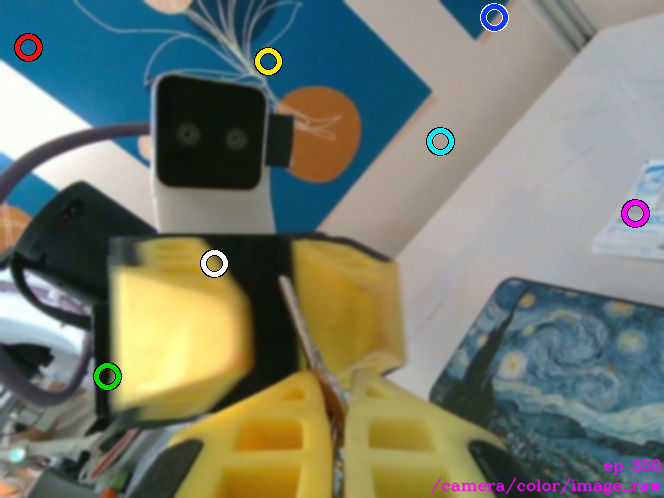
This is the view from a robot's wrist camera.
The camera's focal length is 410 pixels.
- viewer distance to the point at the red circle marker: 617 millimeters
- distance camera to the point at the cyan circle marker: 737 millimeters
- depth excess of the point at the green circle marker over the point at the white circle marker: 29 millimeters
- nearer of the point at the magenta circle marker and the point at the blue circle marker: the point at the magenta circle marker
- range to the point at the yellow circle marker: 662 millimeters
